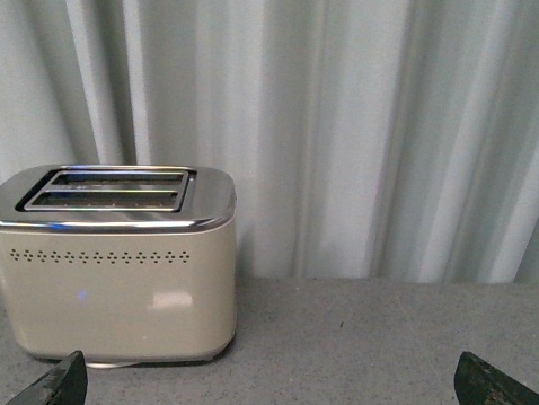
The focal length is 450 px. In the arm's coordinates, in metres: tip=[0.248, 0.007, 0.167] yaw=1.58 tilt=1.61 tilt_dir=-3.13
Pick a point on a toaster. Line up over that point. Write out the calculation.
Toaster: pixel (117, 267)
Where the gripper would land: below the image
Gap right in the image ~ -0.113 m
Gap up in the image ~ 0.288 m
Image right, in the arm's axes = (cos(yaw), sin(yaw)) = (cos(1.58), sin(1.58)) = (-0.009, 1.000)
Image up, in the arm's axes = (-sin(yaw), cos(yaw)) = (-1.000, -0.009)
Move = gap right * image right + gap up * image up = -0.113 * (-0.009, 1.000) + 0.288 * (-1.000, -0.009) = (-0.287, -0.116) m
New position = tip + move = (0.248, 0.007) + (-0.287, -0.116) = (-0.039, -0.109) m
Length of the move = sqrt((-0.287)**2 + (-0.116)**2) = 0.310 m
Lined up before moving (within 0.02 m)? 0.310 >= 0.02, so no
